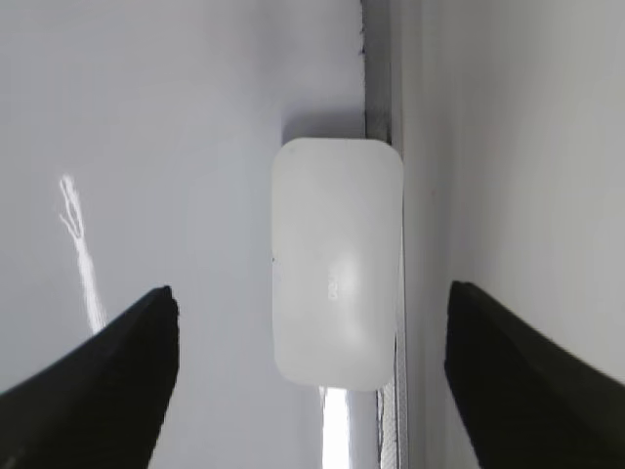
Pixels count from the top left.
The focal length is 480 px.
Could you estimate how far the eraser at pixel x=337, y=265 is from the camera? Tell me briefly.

Depth: 0.242 m.

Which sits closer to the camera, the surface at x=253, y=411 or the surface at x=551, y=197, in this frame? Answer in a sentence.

The surface at x=551, y=197 is closer to the camera.

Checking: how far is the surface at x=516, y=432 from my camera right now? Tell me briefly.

Estimated at 0.087 m.

